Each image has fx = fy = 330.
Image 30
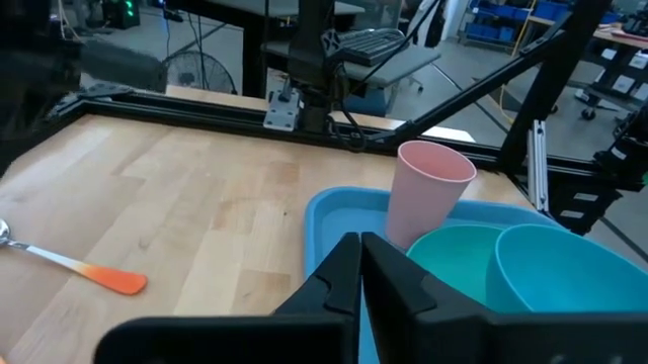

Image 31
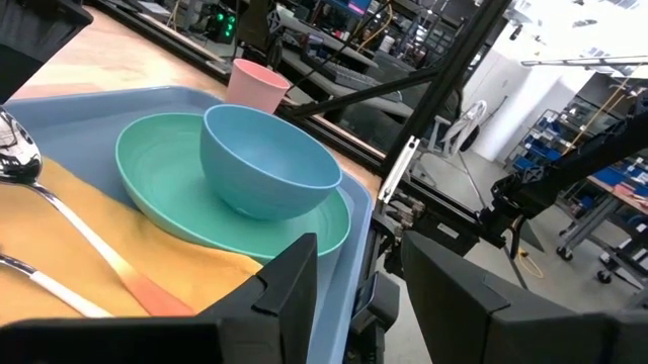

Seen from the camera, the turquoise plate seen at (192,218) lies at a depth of 29.8 centimeters.
